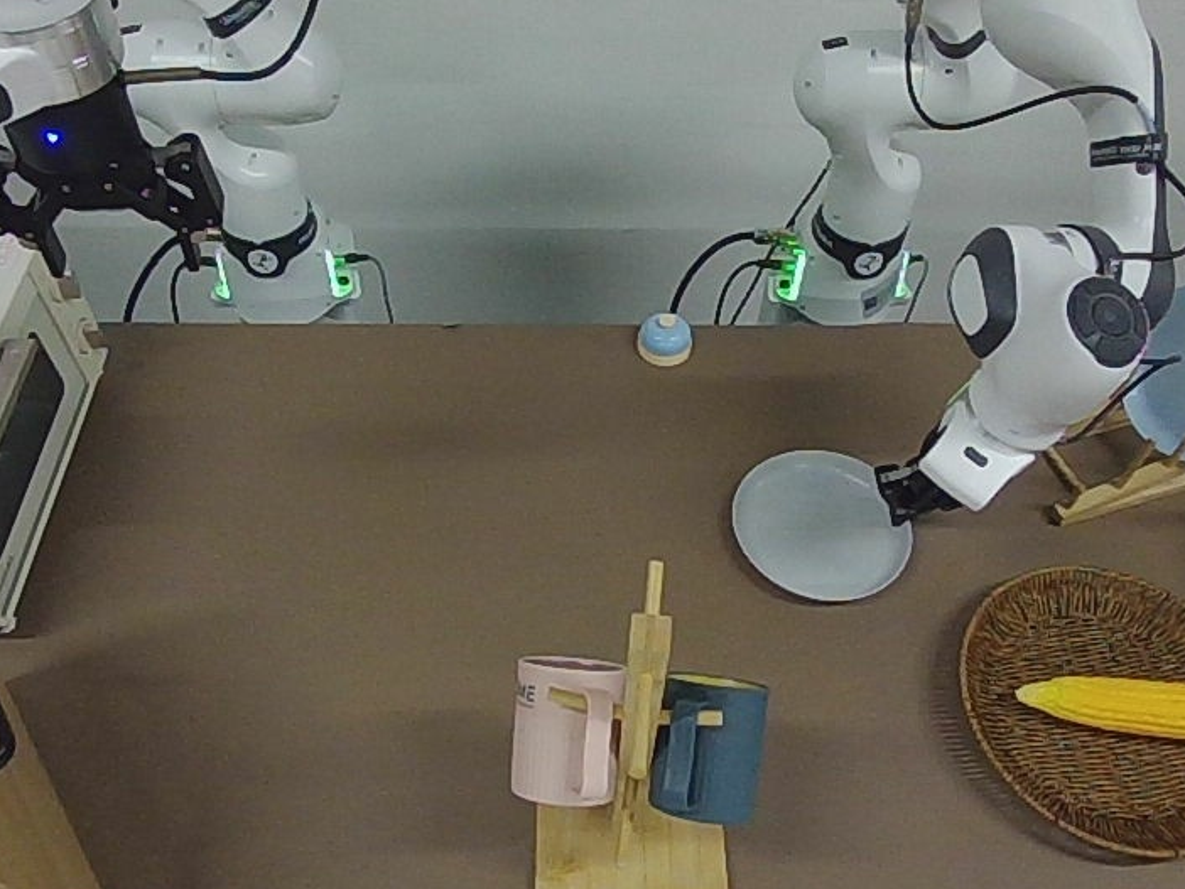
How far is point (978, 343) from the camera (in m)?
0.841
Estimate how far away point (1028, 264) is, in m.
0.812
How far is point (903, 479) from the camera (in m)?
0.973
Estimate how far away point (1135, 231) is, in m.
0.847
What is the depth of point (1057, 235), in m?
0.839
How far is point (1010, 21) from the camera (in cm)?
80.8
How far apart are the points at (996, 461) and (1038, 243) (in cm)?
17.8
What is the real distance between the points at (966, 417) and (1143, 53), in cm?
30.9
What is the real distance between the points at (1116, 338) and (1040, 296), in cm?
6.4
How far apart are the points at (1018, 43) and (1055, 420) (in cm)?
30.1
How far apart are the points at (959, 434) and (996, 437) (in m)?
0.031
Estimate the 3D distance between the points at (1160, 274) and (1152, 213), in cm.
5.2
